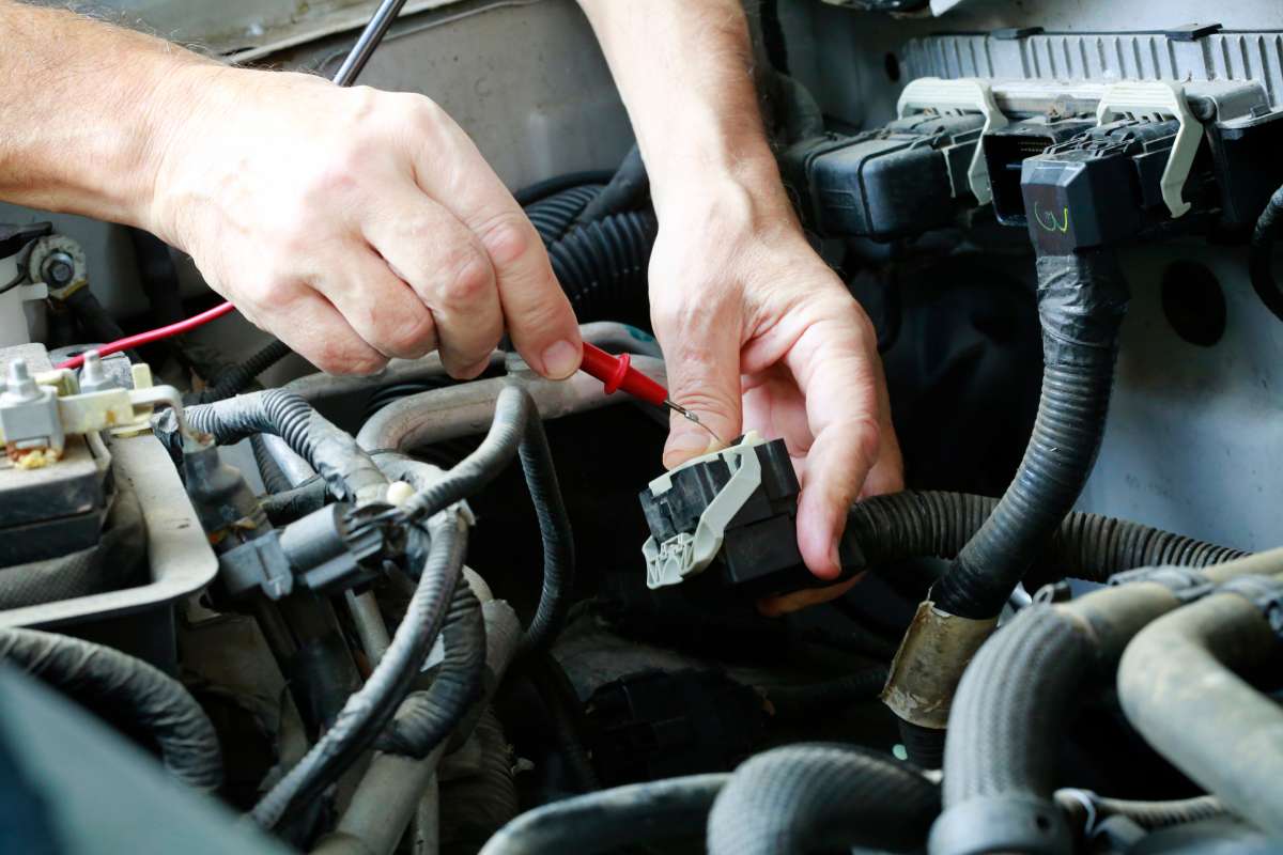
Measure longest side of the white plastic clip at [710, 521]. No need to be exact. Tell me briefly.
Estimated 78 mm.
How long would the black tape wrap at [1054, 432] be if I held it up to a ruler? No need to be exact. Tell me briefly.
Somewhere around 158 mm.
